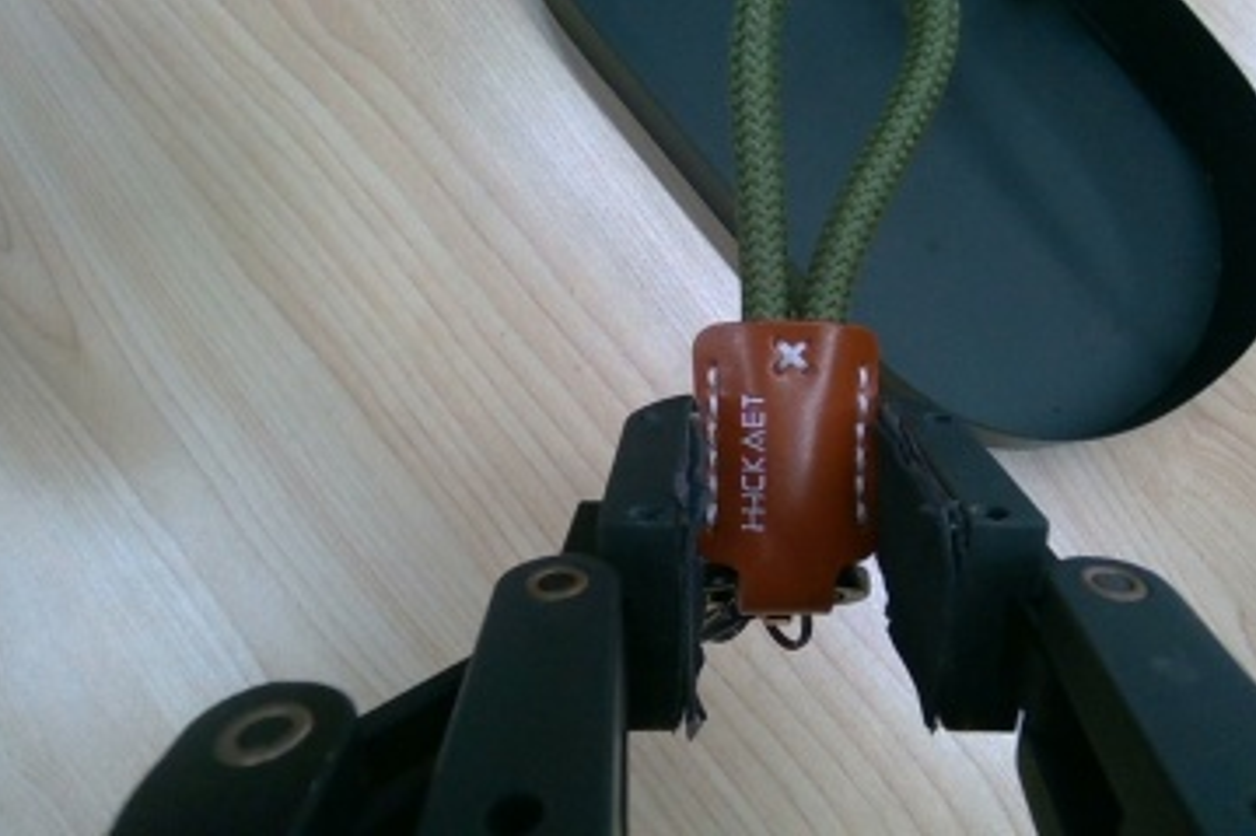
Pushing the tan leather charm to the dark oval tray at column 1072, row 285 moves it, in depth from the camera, farther
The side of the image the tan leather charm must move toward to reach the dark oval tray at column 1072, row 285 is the right.
